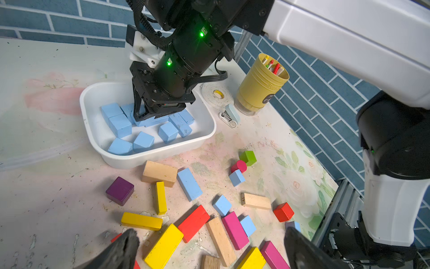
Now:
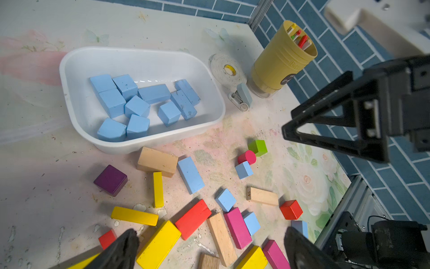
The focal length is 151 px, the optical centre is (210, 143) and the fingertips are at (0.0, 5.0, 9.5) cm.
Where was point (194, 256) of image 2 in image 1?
[196, 258]
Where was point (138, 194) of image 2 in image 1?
[143, 203]
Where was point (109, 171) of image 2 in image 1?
[118, 182]
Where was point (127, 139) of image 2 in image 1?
[134, 153]
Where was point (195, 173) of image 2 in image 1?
[193, 183]
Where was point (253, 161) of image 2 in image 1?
[244, 169]
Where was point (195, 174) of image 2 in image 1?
[193, 183]
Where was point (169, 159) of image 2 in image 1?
[170, 170]
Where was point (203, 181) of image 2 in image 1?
[201, 189]
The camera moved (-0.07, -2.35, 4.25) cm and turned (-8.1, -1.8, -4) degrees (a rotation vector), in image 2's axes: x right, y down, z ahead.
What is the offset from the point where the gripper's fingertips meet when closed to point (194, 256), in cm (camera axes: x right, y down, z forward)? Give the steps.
Match in image 1: (196, 258)
Lens distortion: small
Corrected for the turn = (196, 258) rotated by (8.1, 1.8, 4) degrees = (195, 226)
Shift in y = 226 - 256 = -30 px
Pixels from centre = 226 - 143 = 83 px
Depth = (focal length × move down - pixels from centre × move ahead) / shift = (151 × (-2.35) - 83 × 4.25) / (-30) = (-354.85 - 352.75) / (-30) = -707.6 / (-30) = 23.6 cm
Right of the camera ≈ -2.4 cm
Down from the camera ≈ 16.5 cm
From the fingertips = (right, down, depth) - fingertips = (-2.4, 16.5, 23.6) - (0.0, 5.0, 9.5) = (-2.4, 11.5, 14.1) cm
Is that point where the fingertips would close? no
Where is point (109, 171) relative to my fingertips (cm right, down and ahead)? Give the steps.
Match in image 1: (118, 182)
Lens distortion: small
Corrected for the turn = (118, 182) rotated by (8.1, 1.8, 4) degrees = (125, 153)
Shift in y = 153 - 171 = -18 px
Pixels from centre = 153 - 143 = 10 px
Depth = (focal length × move down - pixels from centre × move ahead) / shift = (151 × (-2.35) - 10 × 4.25) / (-18) = (-354.85 - 42.5) / (-18) = -397.35 / (-18) = 22.1 cm
Right of the camera ≈ -14.8 cm
Down from the camera ≈ 3.8 cm
From the fingertips = (right, down, depth) - fingertips = (-14.8, 3.8, 22.1) - (0.0, 5.0, 9.5) = (-14.8, -1.2, 12.6) cm
Is that point where the fingertips would close? no
